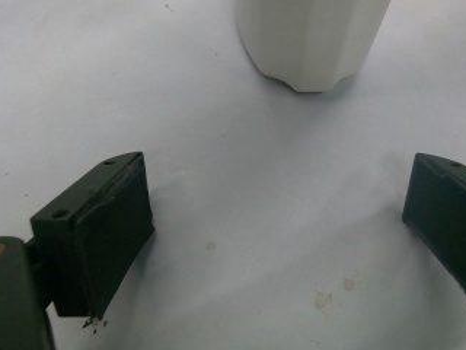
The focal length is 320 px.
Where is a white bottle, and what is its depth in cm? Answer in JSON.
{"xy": [307, 37], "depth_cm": 10.1}
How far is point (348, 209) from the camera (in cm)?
10.4
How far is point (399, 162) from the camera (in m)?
0.113
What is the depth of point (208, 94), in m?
0.124
